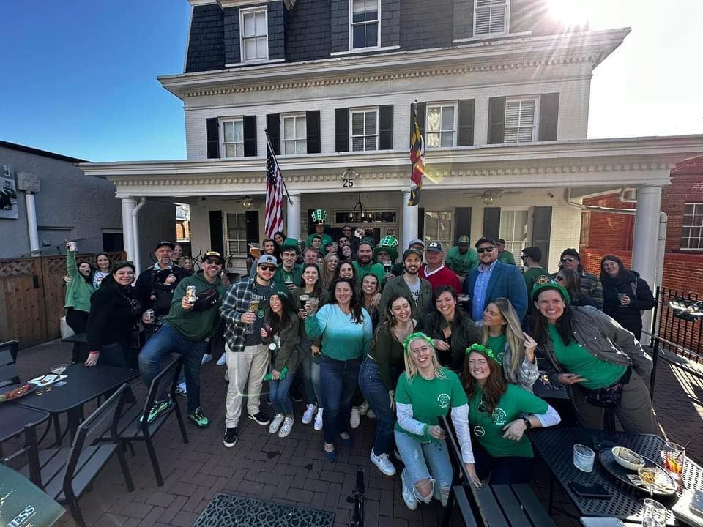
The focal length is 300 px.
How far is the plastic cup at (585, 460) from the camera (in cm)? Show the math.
Opposite edges: (584, 445), (584, 472)
Real size ≈ 18.4 cm
Size in the image = 472 − 445 = 27 px
Depth = focal length × real size / size in the image = 300 × 18.4 / 27 = 204.4 cm
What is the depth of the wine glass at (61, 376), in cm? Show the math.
Opposite edges: (59, 365), (59, 385)
Real size ≈ 21.3 cm
Size in the image = 385 − 365 = 20 px
Depth = focal length × real size / size in the image = 300 × 21.3 / 20 = 319.5 cm
